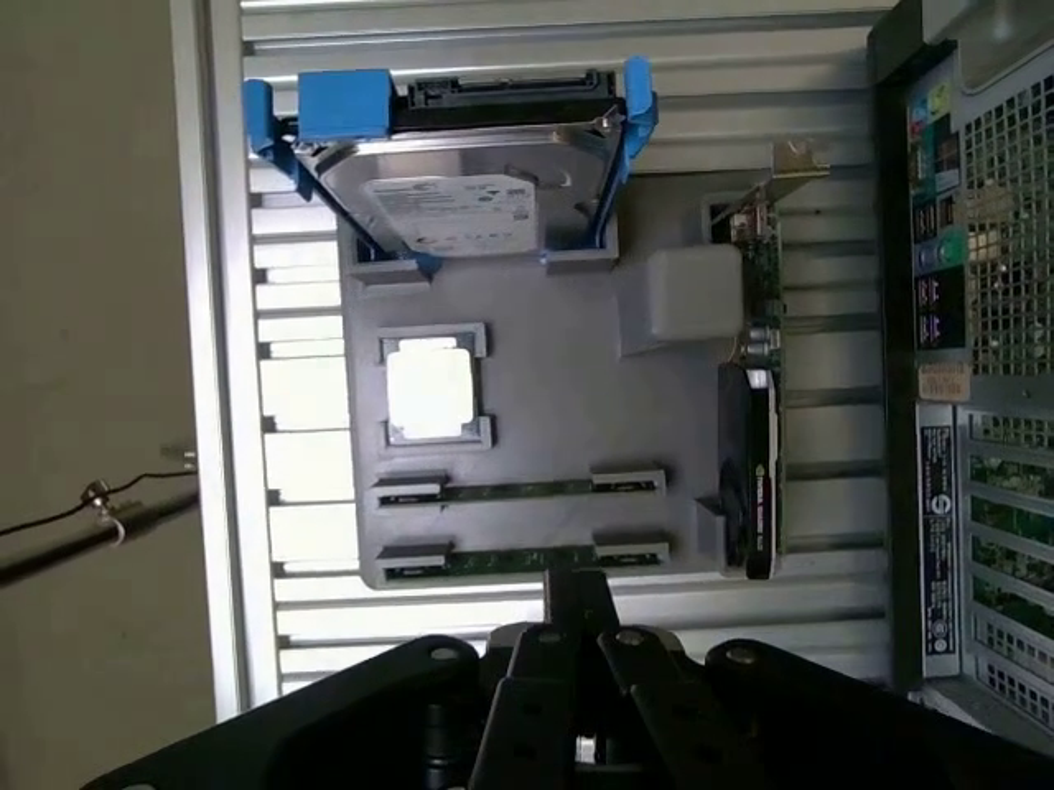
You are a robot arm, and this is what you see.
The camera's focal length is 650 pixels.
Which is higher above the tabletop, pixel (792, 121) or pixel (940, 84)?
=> pixel (940, 84)
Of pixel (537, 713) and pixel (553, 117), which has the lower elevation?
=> pixel (553, 117)
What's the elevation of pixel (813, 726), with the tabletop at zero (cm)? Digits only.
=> 25.7
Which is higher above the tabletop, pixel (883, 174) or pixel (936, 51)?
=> pixel (936, 51)
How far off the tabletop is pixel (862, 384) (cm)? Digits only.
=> 0.0
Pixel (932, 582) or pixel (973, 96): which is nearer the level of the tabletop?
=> pixel (932, 582)
